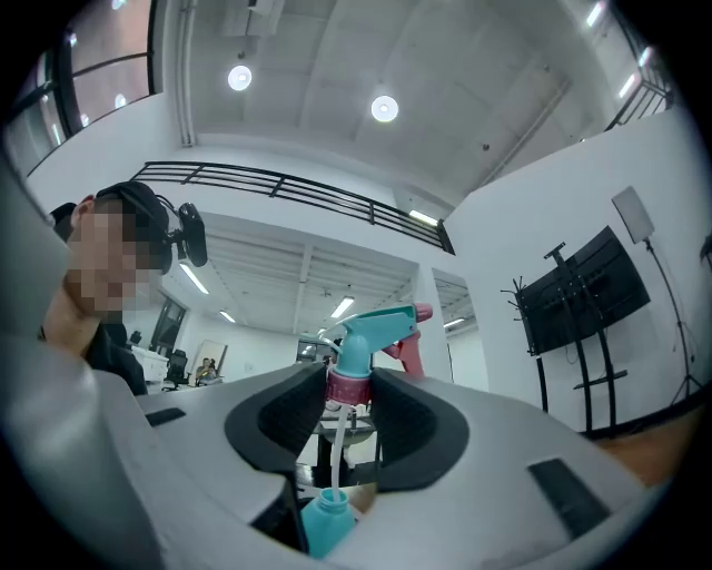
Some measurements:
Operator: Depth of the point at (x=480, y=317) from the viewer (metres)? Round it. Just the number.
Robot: 2.0
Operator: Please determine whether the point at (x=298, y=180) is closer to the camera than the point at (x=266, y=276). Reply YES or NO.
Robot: YES
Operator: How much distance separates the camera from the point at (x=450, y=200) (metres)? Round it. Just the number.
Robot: 3.5
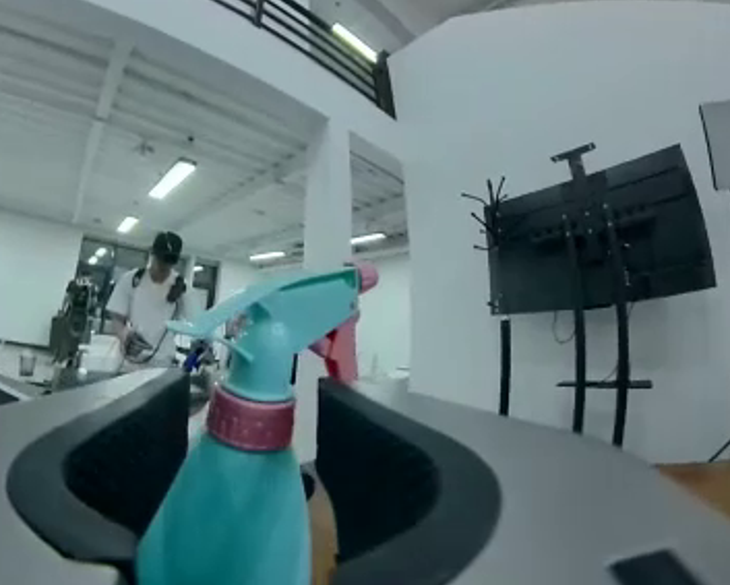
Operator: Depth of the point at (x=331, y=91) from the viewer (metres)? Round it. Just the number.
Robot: 2.1
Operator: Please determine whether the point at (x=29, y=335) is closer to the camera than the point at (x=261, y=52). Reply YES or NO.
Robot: NO
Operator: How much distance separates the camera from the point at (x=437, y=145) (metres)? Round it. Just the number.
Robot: 2.4
